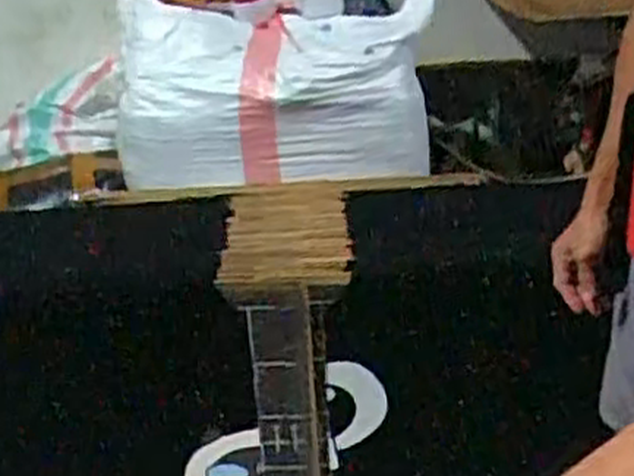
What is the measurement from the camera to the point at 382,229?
1.549 m

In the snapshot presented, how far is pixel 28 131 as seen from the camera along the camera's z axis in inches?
81.56

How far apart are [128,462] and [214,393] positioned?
0.656ft

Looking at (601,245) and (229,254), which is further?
(229,254)

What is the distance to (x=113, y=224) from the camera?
5.454 feet

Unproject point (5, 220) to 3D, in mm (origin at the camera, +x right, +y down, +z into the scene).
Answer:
(-564, -32, 1671)

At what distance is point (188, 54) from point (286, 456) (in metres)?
0.733

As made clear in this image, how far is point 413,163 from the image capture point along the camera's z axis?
5.887 ft

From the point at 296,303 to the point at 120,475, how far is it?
0.436 meters

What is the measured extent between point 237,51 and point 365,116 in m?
0.290

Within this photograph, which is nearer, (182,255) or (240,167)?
(182,255)

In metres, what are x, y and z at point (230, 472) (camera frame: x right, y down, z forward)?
(-0.145, 0.391, 1.565)

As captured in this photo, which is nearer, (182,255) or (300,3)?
(182,255)

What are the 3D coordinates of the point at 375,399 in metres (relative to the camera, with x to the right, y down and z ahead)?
(0.098, 0.269, 1.574)

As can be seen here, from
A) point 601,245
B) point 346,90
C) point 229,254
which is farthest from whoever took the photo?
point 346,90

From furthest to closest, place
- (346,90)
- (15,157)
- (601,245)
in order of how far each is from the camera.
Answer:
(15,157), (346,90), (601,245)

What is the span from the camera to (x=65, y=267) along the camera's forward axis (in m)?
1.531

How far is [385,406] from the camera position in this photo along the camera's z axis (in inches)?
62.57

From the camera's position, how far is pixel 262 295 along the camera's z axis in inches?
56.95

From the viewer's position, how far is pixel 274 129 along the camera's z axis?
1.696 m

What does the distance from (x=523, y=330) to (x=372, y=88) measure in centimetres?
51.0

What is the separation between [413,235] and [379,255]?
123 mm

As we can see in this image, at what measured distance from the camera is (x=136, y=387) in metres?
1.514
